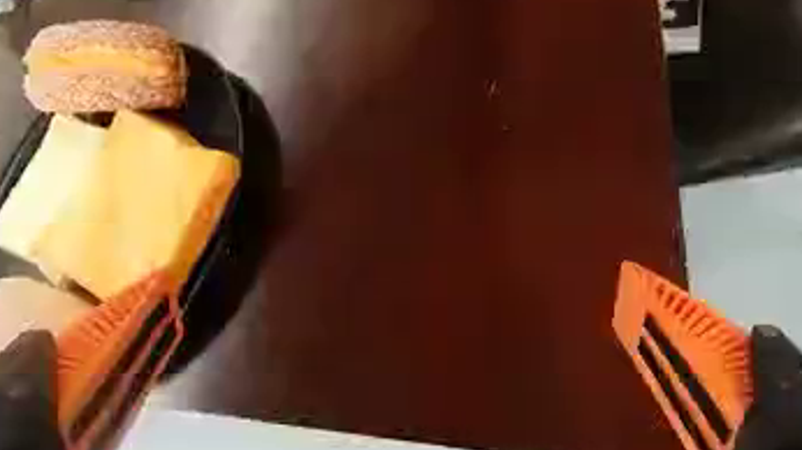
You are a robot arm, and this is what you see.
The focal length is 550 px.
> Order the square slices and the black chair by distance to the camera: which is closest?
square slices
> Give me the width of the filled bun, please. (Unit: cm) Number only.
6.2
> distance camera the filled bun
(Unit: cm) Number only.
35.9
> How long is the filled bun, measured along its longest visible side (cm)? Number only.
11.6
> Distance between the filled bun and the black chair please
(Unit: cm) Number only.
59.3
